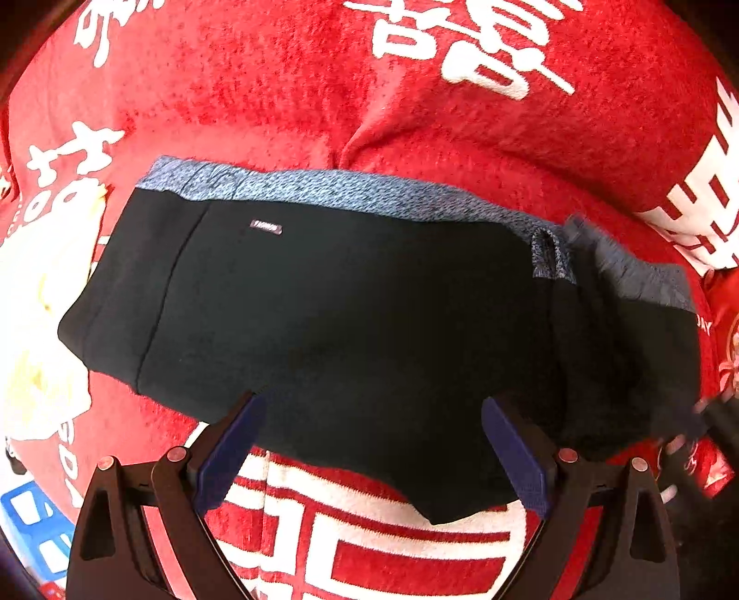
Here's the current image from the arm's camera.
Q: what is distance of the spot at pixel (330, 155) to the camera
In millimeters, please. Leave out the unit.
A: 244
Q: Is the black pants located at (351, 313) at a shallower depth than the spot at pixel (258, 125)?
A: Yes
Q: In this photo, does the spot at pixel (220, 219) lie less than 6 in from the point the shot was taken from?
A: No
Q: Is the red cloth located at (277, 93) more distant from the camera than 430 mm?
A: No
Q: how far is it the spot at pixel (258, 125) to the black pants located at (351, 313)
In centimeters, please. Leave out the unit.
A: 21.3
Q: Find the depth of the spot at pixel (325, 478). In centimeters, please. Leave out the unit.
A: 17.4
